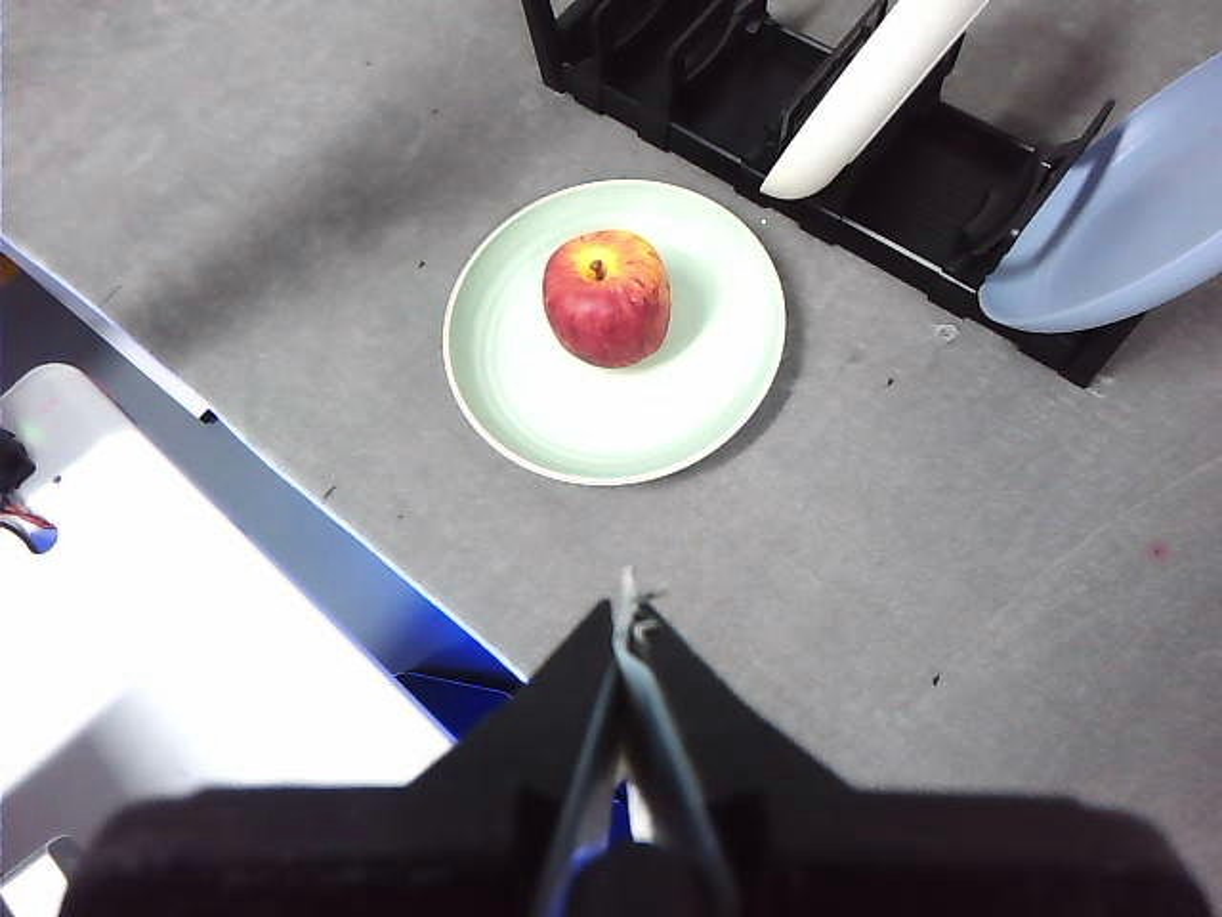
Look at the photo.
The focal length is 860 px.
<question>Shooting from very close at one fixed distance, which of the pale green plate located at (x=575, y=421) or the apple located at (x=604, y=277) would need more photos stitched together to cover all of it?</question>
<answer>the pale green plate</answer>
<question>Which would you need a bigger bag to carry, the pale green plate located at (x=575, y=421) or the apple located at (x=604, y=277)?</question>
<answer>the pale green plate</answer>
